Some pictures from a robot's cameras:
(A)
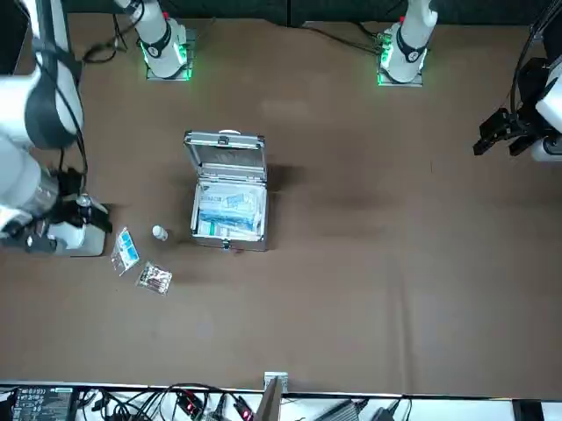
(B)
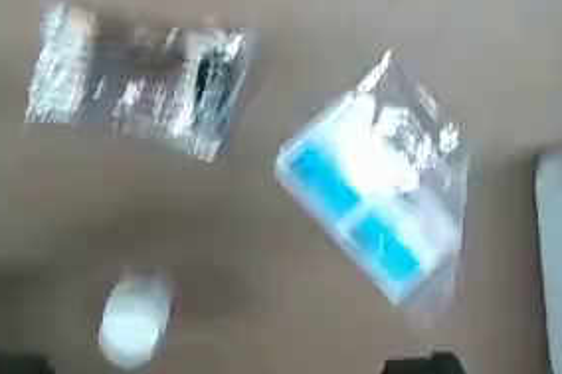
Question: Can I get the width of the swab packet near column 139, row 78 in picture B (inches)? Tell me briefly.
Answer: Somewhere near 2.6 inches.

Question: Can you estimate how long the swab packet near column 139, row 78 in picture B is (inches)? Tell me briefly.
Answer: Around 4.5 inches long.

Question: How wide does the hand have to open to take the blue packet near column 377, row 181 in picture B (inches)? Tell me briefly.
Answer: It's about 4.4 inches across.

